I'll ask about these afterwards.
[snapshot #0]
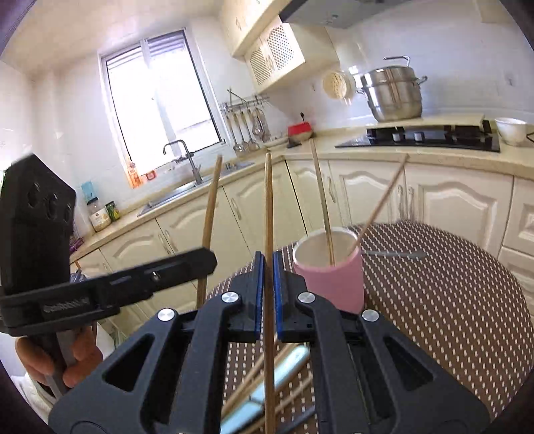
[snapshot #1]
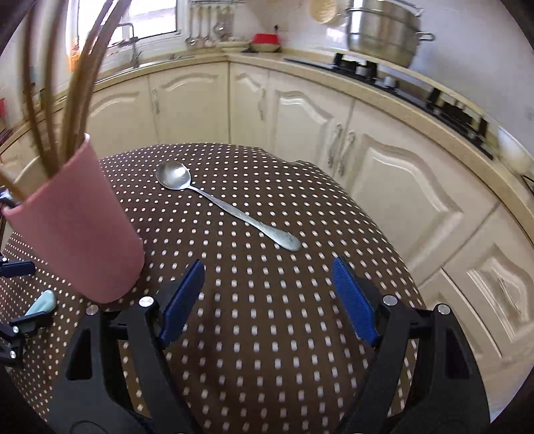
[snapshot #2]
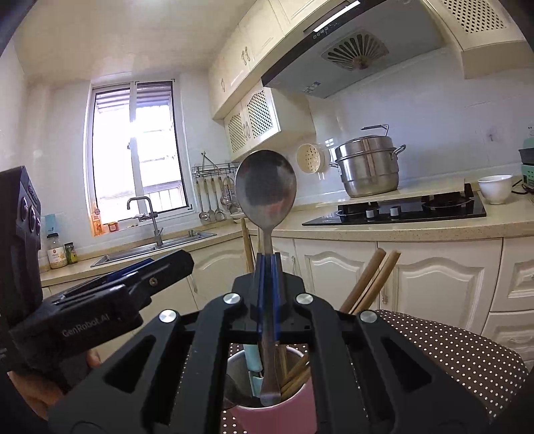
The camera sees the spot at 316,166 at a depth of 141 cm.
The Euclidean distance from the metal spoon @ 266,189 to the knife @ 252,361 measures 15 cm.
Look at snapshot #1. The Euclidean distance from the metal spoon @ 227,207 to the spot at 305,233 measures 8 cm.
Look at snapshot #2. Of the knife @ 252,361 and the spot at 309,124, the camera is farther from the spot at 309,124.
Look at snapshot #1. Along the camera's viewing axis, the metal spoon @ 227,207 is 20 cm out.
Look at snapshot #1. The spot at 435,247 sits 35 cm from the camera.
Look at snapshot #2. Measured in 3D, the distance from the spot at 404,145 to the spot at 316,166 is 76 cm.
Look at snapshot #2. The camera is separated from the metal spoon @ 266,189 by 13 cm.
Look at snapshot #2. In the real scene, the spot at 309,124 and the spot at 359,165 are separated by 71 cm, point to point.
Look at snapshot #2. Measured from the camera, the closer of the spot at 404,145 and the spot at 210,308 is the spot at 210,308.
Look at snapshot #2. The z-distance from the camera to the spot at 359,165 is 78 cm.
